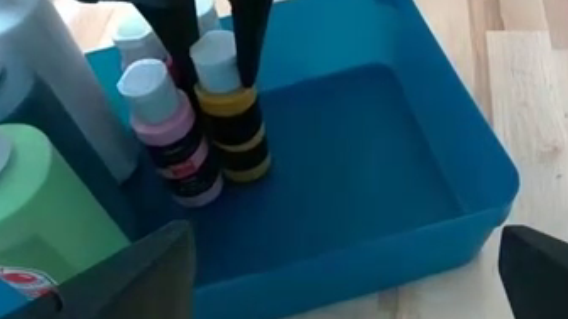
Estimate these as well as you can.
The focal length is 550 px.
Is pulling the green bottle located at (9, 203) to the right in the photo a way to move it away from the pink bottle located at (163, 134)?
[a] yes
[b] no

b

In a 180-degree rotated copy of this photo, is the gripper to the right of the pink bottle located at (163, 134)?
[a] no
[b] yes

a

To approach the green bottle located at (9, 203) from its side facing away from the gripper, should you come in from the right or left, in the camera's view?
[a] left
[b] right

a

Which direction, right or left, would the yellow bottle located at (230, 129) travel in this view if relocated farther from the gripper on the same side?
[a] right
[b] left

b

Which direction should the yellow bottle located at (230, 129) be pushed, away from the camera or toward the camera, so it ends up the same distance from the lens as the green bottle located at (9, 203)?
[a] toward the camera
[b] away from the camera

a

